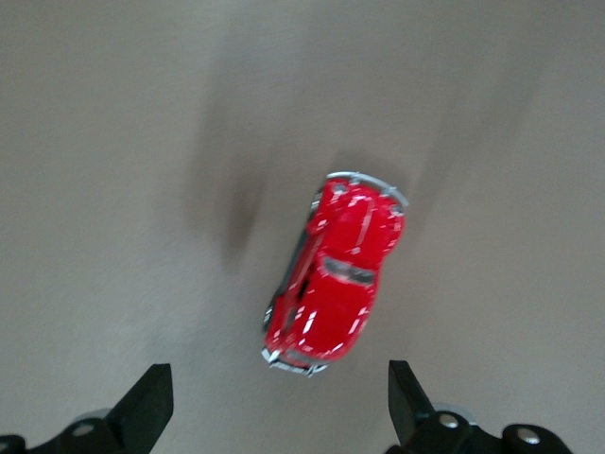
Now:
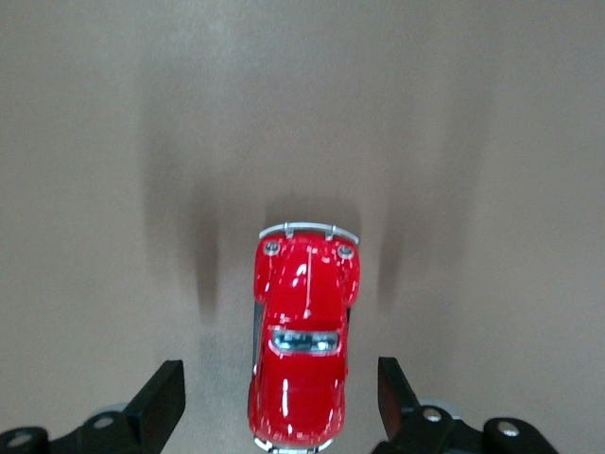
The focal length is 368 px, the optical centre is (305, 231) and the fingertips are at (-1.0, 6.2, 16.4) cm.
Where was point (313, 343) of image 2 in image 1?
[353, 275]
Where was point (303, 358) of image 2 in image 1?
[342, 286]
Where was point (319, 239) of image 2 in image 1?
[377, 193]
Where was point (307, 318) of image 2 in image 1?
[355, 254]
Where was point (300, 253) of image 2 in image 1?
[360, 200]
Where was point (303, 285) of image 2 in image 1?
[358, 226]
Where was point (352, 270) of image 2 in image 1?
[397, 226]
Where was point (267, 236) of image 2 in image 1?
[334, 178]
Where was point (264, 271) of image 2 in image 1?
[324, 207]
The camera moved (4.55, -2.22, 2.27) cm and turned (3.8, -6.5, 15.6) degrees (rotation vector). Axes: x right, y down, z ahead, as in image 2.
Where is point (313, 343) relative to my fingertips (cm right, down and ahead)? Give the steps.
Match in image 1: (353, 275)
Lens distortion: small
Corrected for the turn = (353, 275) rotated by (-3.8, 6.5, -15.6) degrees = (410, 280)
Disparity in x = 410 - 313 = 97 px
Pixels from centre = 410 - 305 = 105 px
Depth = (focal length · move right - pixels from centre · move ahead) / disparity = (368 · 4.55 - 105 · 2.27) / 97 = (1674.4 - 238.35) / 97 = 1436.05 / 97 = 14.8 cm
Right of the camera = (x - centre x) · depth / focal length = (313 - 305) · 14.8 / 368 = 0.3 cm
Down from the camera = (y - centre y) · depth / focal length = (343 - 231) · 14.8 / 368 = 4.5 cm
Offset = (right, down, depth) - fingertips = (0.3, 4.5, 14.8) - (-1.0, 6.2, 16.4) = (1.3, -1.7, -1.6) cm
Between the fingers? no
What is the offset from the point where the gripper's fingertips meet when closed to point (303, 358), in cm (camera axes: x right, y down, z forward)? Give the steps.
Match in image 1: (342, 286)
Lens distortion: small
Corrected for the turn = (342, 286) rotated by (-3.8, 6.5, -15.6) degrees = (402, 294)
Disparity in x = 402 - 303 = 99 px
Pixels from centre = 402 - 305 = 97 px
Depth = (focal length · move right - pixels from centre · move ahead) / disparity = (368 · 4.55 - 97 · 2.27) / 99 = (1674.4 - 220.19) / 99 = 1454.21 / 99 = 14.7 cm
Right of the camera = (x - centre x) · depth / focal length = (303 - 305) · 14.7 / 368 = -0.1 cm
Down from the camera = (y - centre y) · depth / focal length = (358 - 231) · 14.7 / 368 = 5.1 cm
Offset = (right, down, depth) - fingertips = (-0.1, 5.1, 14.7) - (-1.0, 6.2, 16.4) = (0.9, -1.1, -1.7) cm
Between the fingers? maybe
